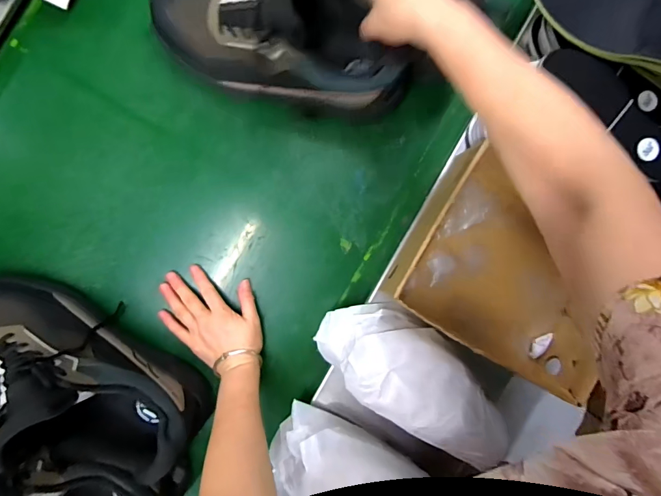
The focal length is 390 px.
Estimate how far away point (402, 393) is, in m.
0.43
